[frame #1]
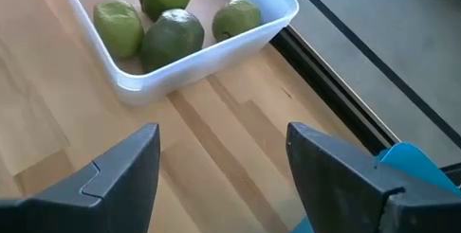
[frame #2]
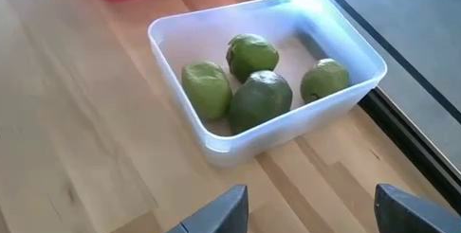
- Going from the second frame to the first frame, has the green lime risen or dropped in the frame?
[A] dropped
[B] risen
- B
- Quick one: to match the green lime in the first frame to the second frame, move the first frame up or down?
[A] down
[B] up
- A
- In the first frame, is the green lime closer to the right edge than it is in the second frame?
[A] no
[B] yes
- A
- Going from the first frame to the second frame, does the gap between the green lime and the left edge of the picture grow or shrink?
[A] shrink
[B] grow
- B
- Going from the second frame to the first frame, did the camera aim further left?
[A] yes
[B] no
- B
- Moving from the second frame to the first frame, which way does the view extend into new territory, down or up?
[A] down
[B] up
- A
